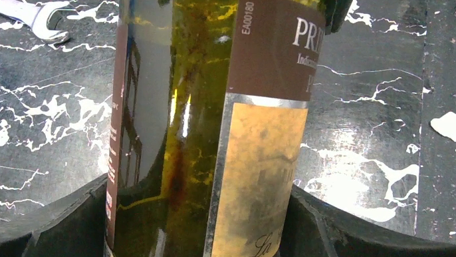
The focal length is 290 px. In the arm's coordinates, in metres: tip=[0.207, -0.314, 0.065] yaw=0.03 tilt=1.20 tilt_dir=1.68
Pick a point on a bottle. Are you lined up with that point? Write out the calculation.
Bottle: at (219, 42)
Going straight down, the gripper lands at: (194, 180)
Error right in the image: about 0.024 m
Error up in the image: about 0.020 m
Image right, in the arm's axes = (cos(yaw), sin(yaw)) = (cos(0.03), sin(0.03)) = (1.000, 0.030)
Image up, in the arm's axes = (-sin(yaw), cos(yaw)) = (-0.030, 1.000)
Move = error right * image right + error up * image up = 0.024 * (1.000, 0.030) + 0.020 * (-0.030, 1.000) = (0.023, 0.021) m
New position = tip + move = (0.207, -0.314) + (0.023, 0.021) = (0.230, -0.293) m
Length of the move = sqrt(0.023^2 + 0.021^2) = 0.031 m
Lined up (within 0.02 m)? 0.031 >= 0.02, so no
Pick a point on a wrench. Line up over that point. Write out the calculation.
Wrench: at (34, 15)
Going straight down, the gripper lands at: (194, 180)
Error right in the image: about -0.167 m
Error up in the image: about 0.173 m
Image right, in the arm's axes = (cos(yaw), sin(yaw)) = (cos(0.03), sin(0.03)) = (1.000, 0.030)
Image up, in the arm's axes = (-sin(yaw), cos(yaw)) = (-0.030, 1.000)
Move = error right * image right + error up * image up = -0.167 * (1.000, 0.030) + 0.173 * (-0.030, 1.000) = (-0.172, 0.168) m
New position = tip + move = (0.207, -0.314) + (-0.172, 0.168) = (0.035, -0.146) m
Length of the move = sqrt((-0.172)^2 + 0.168^2) = 0.240 m
Lined up already (within 0.02 m)? 0.240 >= 0.02, so no
